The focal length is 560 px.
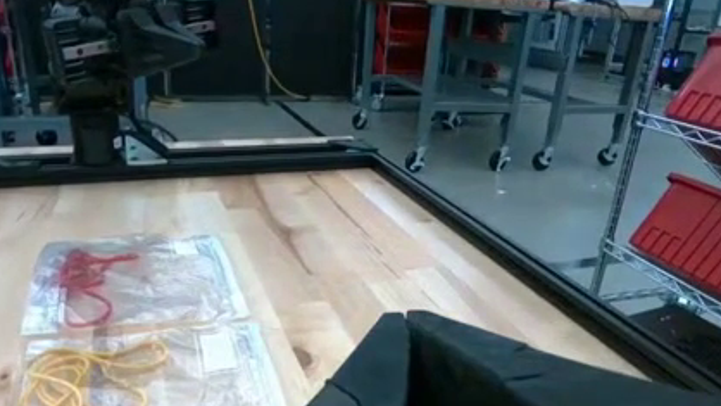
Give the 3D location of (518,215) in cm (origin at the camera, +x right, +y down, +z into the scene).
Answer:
(77.4, 6.2, 276.1)

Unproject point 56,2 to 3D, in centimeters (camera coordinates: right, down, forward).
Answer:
(-29.8, -19.5, 55.0)

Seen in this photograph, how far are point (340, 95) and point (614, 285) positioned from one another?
138.29 inches

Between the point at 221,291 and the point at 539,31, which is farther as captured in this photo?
the point at 539,31

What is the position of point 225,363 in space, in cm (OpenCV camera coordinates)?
(-9.0, 10.6, 36.3)

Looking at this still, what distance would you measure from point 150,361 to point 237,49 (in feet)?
14.408

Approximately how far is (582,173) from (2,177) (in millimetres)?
3400

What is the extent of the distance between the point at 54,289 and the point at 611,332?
0.438 m

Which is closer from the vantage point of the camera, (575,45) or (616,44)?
(575,45)

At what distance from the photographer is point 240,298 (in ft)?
1.452

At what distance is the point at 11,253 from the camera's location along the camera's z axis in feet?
1.600

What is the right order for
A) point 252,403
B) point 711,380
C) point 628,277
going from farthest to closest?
1. point 628,277
2. point 711,380
3. point 252,403

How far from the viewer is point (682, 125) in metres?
1.285

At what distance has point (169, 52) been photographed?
20.26 inches

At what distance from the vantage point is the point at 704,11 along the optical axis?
3482 millimetres

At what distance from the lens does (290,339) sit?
0.396 m

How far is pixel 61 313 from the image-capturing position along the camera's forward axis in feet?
1.323

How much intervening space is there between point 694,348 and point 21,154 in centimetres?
89.1

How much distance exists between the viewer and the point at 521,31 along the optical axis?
11.428ft

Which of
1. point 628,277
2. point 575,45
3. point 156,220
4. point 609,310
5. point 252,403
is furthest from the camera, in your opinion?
point 575,45

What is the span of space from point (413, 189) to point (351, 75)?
4200 millimetres

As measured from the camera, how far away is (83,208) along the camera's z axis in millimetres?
598

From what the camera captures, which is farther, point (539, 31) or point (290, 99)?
point (290, 99)
